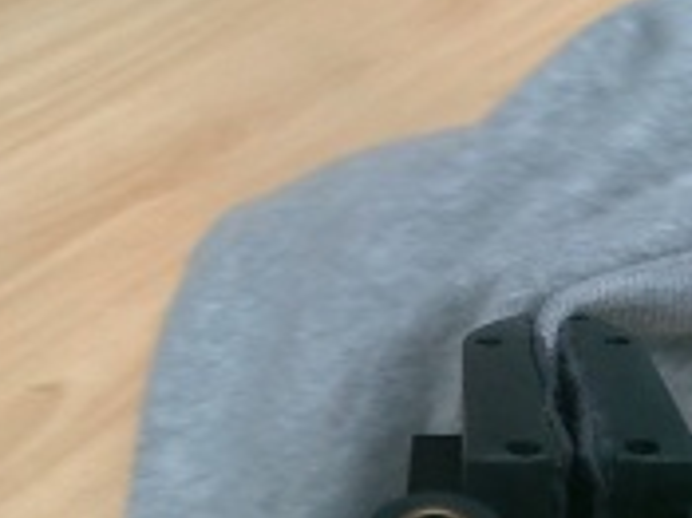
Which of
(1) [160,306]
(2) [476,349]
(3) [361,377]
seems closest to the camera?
(2) [476,349]

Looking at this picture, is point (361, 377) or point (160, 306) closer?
point (361, 377)

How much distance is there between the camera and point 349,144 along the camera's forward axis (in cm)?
28.9

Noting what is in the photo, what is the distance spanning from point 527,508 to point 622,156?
10.7 cm

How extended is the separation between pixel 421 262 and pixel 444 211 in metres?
0.014

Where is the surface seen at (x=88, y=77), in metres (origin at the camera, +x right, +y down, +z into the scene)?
(-0.094, -0.067, 0.342)

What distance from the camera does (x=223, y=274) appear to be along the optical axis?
227 mm

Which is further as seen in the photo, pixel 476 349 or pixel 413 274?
pixel 413 274

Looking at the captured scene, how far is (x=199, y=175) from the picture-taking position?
0.960ft

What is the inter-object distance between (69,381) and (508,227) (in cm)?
13.7

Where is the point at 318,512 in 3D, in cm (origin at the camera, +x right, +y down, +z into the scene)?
(-0.5, 5.2, 17.2)

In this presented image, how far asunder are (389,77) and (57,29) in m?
0.146

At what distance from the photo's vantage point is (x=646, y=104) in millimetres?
169

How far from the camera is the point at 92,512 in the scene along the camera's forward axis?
217mm

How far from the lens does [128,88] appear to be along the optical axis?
1.091 feet

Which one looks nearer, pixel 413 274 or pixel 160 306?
pixel 413 274

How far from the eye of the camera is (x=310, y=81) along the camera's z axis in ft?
1.035

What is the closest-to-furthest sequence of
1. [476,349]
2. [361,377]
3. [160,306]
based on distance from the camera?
[476,349] < [361,377] < [160,306]

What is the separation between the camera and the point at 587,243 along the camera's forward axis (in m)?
0.133

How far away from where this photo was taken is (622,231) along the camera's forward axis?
0.132 metres

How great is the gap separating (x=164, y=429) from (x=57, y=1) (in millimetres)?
243

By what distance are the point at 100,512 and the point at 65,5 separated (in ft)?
0.783

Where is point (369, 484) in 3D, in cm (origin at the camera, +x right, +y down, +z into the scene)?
(0.5, 4.5, 17.0)
